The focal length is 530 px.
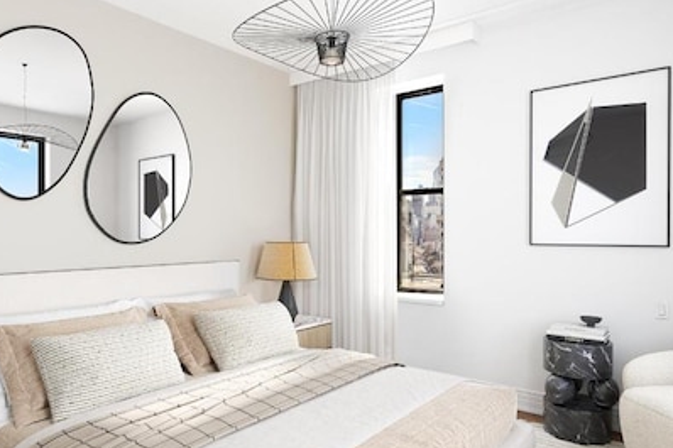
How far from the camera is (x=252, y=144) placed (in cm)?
438

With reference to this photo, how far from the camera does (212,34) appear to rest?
3.92 m

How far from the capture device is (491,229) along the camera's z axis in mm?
3927

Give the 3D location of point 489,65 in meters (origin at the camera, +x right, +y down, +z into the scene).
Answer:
(1.09, -1.14, 3.94)

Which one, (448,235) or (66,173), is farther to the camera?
(448,235)

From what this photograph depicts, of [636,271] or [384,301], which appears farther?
[384,301]

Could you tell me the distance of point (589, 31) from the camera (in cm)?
358

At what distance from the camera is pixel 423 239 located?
442 cm

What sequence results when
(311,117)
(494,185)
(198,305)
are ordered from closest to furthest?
(198,305) → (494,185) → (311,117)

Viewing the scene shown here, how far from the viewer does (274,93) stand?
4618 mm

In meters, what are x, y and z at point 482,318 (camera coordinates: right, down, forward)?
(1.06, 0.70, 3.96)

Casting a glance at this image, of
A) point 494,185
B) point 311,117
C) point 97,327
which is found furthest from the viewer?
point 311,117

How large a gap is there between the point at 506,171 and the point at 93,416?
304 cm

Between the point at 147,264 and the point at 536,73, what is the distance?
296cm

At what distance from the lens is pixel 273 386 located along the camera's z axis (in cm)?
249

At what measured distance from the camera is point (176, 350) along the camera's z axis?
2.95 meters

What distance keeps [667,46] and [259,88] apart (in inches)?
112

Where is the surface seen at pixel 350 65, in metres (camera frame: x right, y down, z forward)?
(0.09, -1.13, 3.86)

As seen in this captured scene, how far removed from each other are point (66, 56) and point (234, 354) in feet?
6.61

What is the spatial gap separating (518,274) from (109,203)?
2810 mm

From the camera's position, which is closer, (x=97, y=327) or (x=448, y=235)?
(x=97, y=327)

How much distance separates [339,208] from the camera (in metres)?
4.49

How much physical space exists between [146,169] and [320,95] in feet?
5.68
